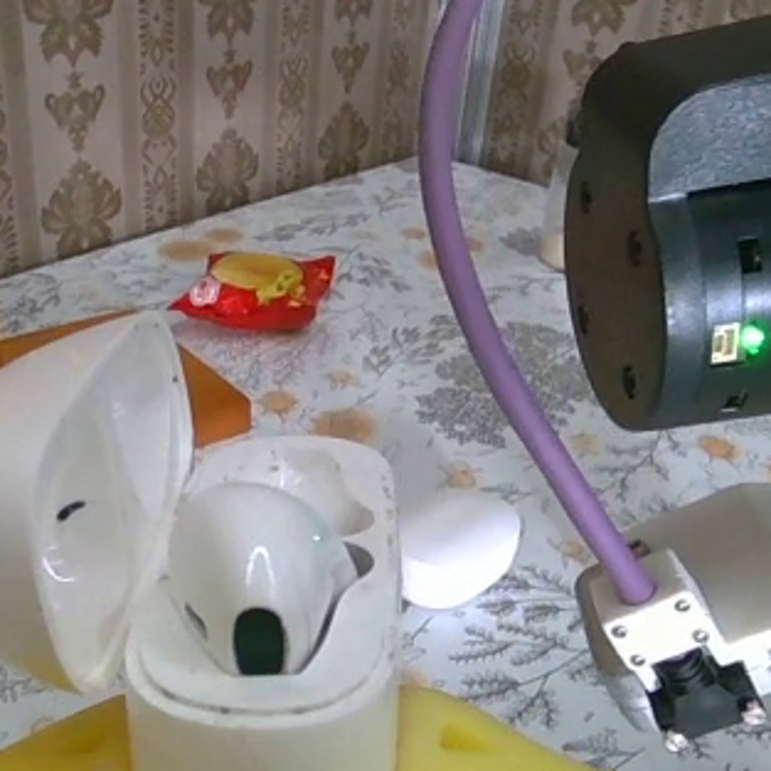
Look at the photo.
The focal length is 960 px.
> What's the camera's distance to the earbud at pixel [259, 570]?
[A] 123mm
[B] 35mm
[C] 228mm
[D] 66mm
D
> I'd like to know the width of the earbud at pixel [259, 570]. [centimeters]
1.3cm
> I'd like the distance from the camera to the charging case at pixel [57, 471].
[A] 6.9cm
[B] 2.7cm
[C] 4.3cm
A
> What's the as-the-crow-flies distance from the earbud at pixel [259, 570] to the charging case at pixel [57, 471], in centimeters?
1.6cm
